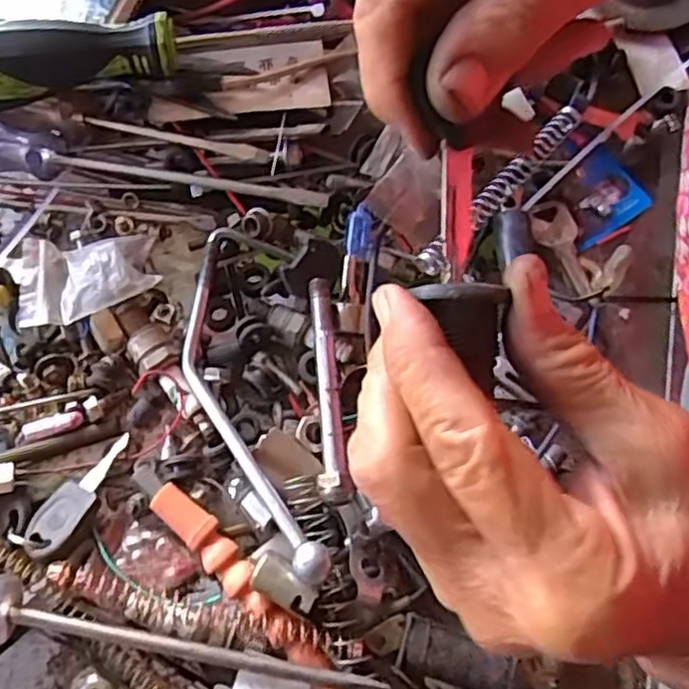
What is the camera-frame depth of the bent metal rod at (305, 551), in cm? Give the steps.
Opposite edges: (211, 233), (309, 587)
True span parallel to the image plane ≈ 16.1 cm
Span in the image = √((309 − 211)² + (587 − 233)²) = 367 px
Focal length ≈ 690 px
Distance from the camera = focal length × true span / span in the image = 690 × 16.1 / 367 = 30.3 cm
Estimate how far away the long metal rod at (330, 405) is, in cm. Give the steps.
Opposite edges: (324, 280), (337, 504)
True span parallel to the image plane ≈ 9.6 cm
Span in the image = √((337 − 324)² + (504 − 280)²) = 224 px
Distance from the camera = focal length × true span / span in the image = 690 × 9.6 / 224 = 29.6 cm
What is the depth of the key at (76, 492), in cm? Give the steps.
Opposite edges: (126, 432), (37, 560)
True span parallel to the image plane ≈ 6.7 cm
Span in the image = √((126 − 37)² + (560 − 432)²) = 156 px
Distance from the camera = focal length × true span / span in the image = 690 × 6.7 / 156 = 29.6 cm
